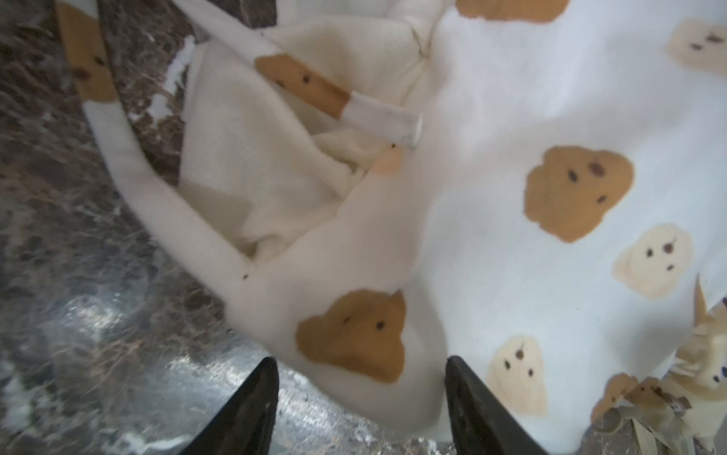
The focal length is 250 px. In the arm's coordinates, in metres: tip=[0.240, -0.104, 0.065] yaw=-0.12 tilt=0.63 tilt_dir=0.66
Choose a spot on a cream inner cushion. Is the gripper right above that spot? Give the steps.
Cream inner cushion: at (251, 177)
Spot straight below the gripper: (316, 318)
Error right in the image ~ -0.035 m
Error up in the image ~ 0.068 m
Image right, in the arm's axes = (cos(yaw), sin(yaw)) = (cos(-0.12), sin(-0.12)) = (0.993, -0.120)
Image up, in the arm's axes = (-sin(yaw), cos(yaw)) = (0.120, 0.993)
Move = error right * image right + error up * image up = -0.035 * (0.993, -0.120) + 0.068 * (0.120, 0.993) = (-0.027, 0.072) m
Target = tip + move = (0.240, -0.104) + (-0.027, 0.072) = (0.213, -0.032) m
Length of the move = sqrt((-0.027)**2 + 0.072**2) = 0.077 m
Lined up (within 0.02 m)? 0.077 >= 0.02, so no
